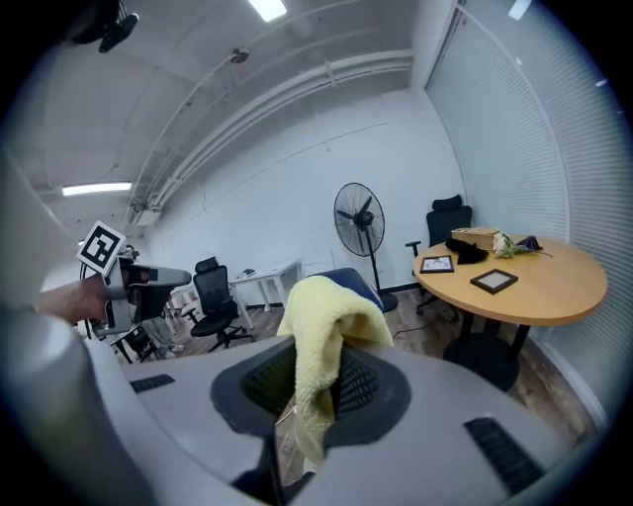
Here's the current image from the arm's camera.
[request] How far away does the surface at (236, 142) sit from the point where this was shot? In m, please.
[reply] 1.97 m
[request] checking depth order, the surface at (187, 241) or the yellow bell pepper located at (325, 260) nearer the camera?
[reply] This image doesn't seem to have a yellow bell pepper in it.
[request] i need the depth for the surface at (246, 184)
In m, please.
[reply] 2.06 m
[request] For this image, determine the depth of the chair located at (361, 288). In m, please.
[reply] 0.69 m
